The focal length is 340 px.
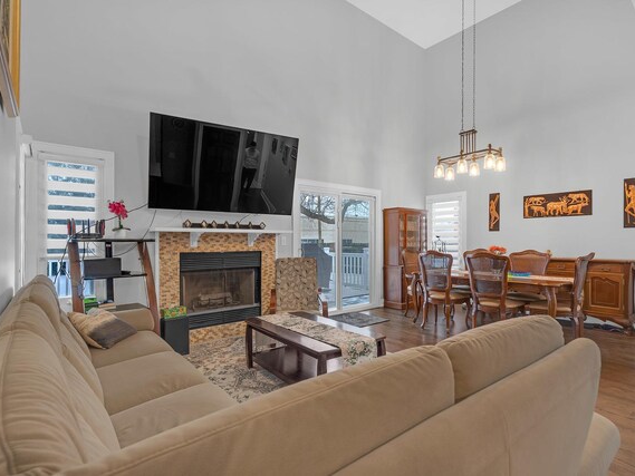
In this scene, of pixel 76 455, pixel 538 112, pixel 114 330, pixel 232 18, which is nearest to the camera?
pixel 76 455

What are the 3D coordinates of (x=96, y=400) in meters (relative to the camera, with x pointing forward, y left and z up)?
(1.10, 0.71, -0.52)

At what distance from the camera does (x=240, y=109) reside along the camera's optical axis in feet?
14.5

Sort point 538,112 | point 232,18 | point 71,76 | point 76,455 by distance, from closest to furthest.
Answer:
point 76,455 < point 71,76 < point 232,18 < point 538,112

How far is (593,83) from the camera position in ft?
15.8

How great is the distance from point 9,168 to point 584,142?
6.33 metres

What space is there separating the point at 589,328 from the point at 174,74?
6.14 meters

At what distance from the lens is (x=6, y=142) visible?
1801 mm

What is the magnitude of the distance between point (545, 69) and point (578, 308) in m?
3.81

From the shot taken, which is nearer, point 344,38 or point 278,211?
point 278,211

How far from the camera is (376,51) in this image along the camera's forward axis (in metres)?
5.96

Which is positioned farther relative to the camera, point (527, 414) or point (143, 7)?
point (143, 7)

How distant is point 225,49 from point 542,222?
16.8 feet

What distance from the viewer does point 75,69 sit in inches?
129

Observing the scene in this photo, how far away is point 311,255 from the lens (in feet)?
17.0

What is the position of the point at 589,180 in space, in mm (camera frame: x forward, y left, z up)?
(4801, -3806, 811)

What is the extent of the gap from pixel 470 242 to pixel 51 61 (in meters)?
6.18

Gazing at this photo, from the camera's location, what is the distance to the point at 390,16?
586 cm

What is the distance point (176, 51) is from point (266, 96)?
120 centimetres

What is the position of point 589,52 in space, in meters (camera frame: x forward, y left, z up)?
(4.87, -3.86, 2.63)

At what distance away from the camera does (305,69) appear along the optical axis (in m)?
5.06

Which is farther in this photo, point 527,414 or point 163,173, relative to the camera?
point 163,173

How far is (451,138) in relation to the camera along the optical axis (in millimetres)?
6360
